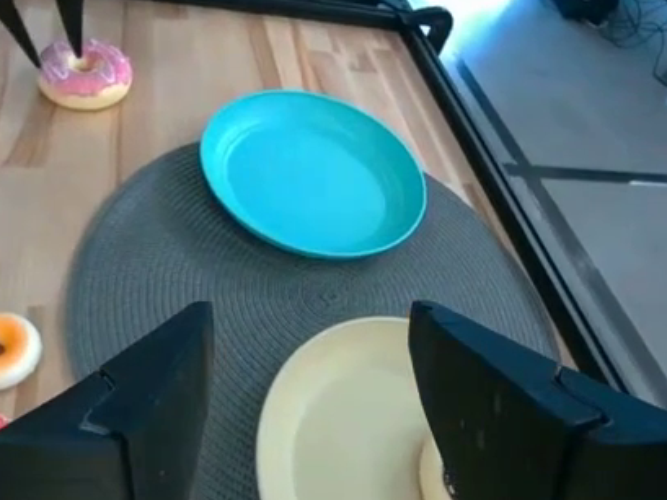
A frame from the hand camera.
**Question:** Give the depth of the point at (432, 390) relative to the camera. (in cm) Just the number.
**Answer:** 11

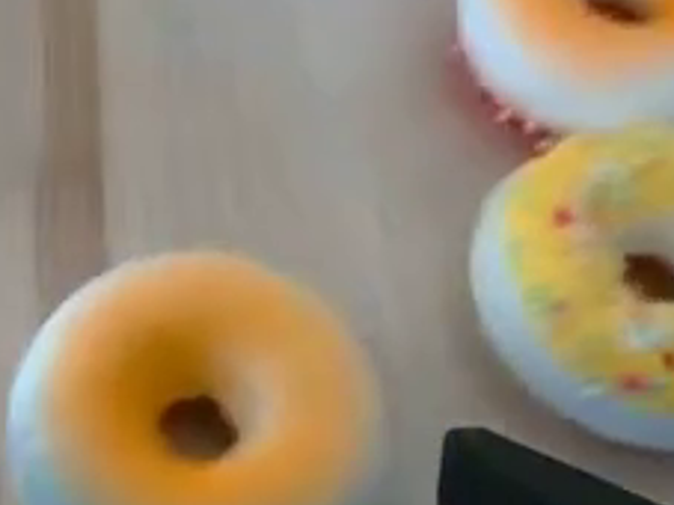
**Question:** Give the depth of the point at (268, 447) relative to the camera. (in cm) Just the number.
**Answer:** 12

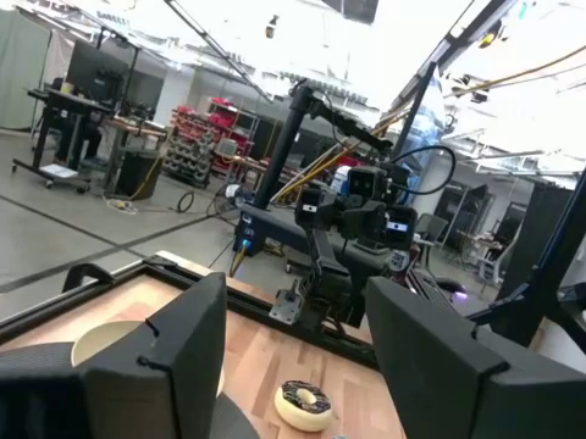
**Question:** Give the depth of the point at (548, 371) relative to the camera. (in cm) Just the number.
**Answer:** 6

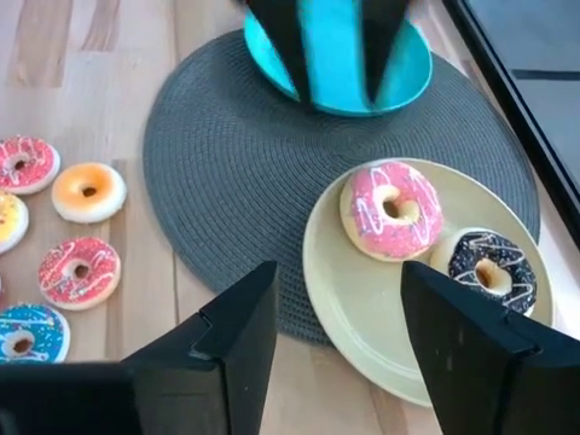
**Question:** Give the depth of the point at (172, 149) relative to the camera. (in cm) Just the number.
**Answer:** 33

